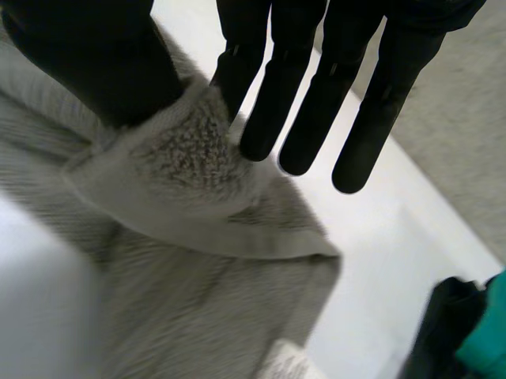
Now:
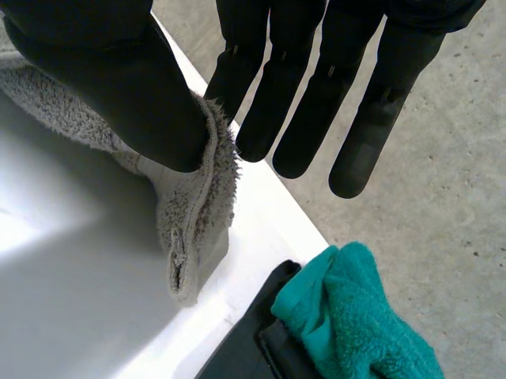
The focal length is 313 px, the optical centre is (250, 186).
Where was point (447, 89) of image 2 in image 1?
out of view
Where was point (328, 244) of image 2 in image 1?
[485, 247]
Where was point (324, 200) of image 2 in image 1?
[481, 194]
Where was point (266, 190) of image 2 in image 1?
[407, 185]
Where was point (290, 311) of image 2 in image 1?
[491, 364]
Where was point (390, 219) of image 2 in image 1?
out of view
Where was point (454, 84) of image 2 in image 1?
out of view
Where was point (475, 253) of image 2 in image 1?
out of view
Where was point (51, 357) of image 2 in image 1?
out of view
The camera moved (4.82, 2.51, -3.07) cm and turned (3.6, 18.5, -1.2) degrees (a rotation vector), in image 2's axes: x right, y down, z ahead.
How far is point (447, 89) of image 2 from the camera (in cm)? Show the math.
In image 1: out of view, so can't triangulate
Depth ≈ 51.4 cm
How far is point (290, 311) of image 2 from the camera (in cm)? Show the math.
In image 1: (491, 364)
Lens distortion: small
With the camera's turn undone = (491, 364) rotated by (-3.6, -18.5, 1.2) degrees = (360, 362)
Shift in x = 360 − 290 = 70 px
Pixels from centre = 360 − 250 = 110 px
Depth = (focal length × move right − pixels from centre × move ahead) ÷ shift = (313 × 4.82 − 110 × (-3.07)) ÷ 70 = (1508.66 − (-337.7)) ÷ 70 = 1846.36 ÷ 70 = 26.4 cm
